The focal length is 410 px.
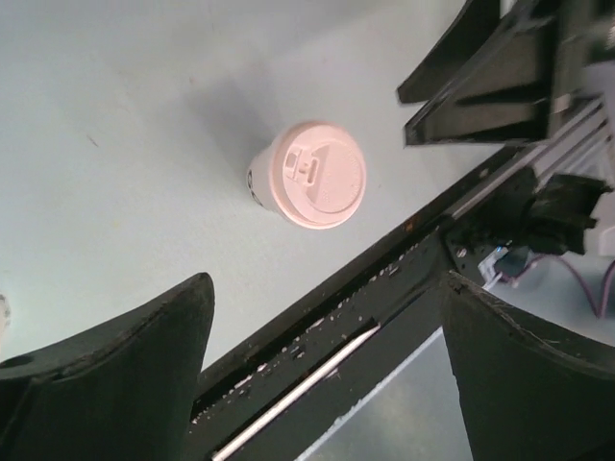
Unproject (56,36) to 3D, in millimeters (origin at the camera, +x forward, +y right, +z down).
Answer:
(354, -209, -162)

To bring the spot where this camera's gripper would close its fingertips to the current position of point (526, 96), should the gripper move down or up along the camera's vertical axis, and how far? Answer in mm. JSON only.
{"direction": "up", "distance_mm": 91}

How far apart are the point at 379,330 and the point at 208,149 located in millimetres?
289

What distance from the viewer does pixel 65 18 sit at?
356 mm

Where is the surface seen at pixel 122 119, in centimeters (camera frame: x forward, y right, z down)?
(37.8, -16.5, -9.9)

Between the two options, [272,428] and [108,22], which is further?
[272,428]

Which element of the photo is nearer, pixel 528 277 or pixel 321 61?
pixel 321 61

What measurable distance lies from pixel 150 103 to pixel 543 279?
0.604 meters

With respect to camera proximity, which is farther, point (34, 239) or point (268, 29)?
point (268, 29)

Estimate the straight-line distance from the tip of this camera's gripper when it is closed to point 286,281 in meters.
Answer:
0.308

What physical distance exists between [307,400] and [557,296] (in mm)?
453

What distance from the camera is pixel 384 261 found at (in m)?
0.507

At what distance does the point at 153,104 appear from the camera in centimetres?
38.8

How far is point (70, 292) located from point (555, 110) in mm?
392

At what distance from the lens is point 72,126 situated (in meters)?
0.363

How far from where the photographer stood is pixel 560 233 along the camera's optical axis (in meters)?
0.450

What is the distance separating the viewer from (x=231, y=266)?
427 millimetres

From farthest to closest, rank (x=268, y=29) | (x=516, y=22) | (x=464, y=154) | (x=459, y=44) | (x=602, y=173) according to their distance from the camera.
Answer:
(x=602, y=173) > (x=464, y=154) > (x=268, y=29) > (x=459, y=44) > (x=516, y=22)

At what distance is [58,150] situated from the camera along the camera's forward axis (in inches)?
14.16

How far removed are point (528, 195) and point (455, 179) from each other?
0.096 meters

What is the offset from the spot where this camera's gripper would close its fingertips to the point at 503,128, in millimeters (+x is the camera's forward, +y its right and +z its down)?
(79, 104, -76)

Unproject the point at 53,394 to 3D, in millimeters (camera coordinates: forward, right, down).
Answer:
(66, -39, 25)

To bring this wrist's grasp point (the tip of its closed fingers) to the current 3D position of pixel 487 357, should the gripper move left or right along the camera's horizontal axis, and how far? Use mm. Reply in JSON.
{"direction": "right", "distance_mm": 39}

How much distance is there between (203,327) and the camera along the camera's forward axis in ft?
0.454

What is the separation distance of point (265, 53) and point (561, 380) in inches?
16.71

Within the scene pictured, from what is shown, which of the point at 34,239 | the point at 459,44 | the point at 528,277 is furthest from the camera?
the point at 528,277

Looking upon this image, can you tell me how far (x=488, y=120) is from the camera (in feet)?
0.750
